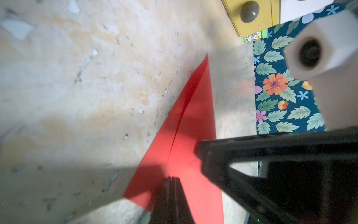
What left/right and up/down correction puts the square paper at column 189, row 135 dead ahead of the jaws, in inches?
0.6 inches to the right; 0.6 inches up

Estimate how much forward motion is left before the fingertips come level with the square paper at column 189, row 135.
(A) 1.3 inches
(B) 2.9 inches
A

